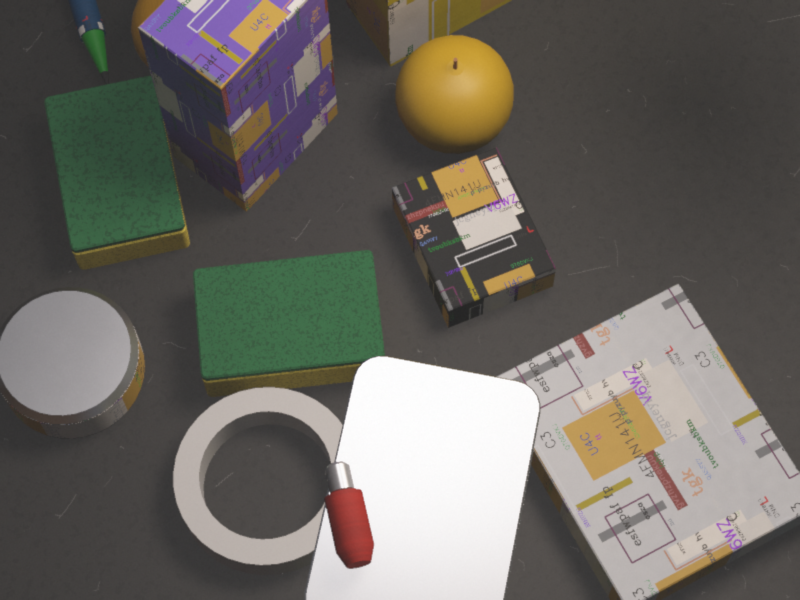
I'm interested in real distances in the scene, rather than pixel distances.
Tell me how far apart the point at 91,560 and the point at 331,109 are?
0.31 metres

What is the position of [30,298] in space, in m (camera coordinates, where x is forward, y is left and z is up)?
(1.122, 0.217, 0.001)

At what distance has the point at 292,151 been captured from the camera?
117.6 cm

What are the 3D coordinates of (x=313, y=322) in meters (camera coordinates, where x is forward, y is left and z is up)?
(1.110, 0.050, -0.013)

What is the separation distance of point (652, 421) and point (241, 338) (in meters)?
0.24

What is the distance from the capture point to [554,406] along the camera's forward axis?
109.5 centimetres

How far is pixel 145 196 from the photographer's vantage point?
114.5 centimetres

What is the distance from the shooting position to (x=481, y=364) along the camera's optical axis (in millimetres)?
1137

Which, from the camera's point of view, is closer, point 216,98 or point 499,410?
point 499,410

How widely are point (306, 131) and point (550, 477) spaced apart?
0.27 m

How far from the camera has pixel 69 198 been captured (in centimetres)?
114.6

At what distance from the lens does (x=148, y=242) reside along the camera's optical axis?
3.761ft

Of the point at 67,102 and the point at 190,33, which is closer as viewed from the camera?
the point at 190,33

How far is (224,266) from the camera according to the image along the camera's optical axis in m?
1.12

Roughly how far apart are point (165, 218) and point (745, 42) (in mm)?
386

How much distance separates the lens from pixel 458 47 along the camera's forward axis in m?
1.14

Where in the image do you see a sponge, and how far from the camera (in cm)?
(116, 173), 115.1 cm

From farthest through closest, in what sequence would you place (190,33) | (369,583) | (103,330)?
(103,330) > (190,33) > (369,583)

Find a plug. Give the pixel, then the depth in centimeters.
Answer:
(348, 517), 79.9 centimeters
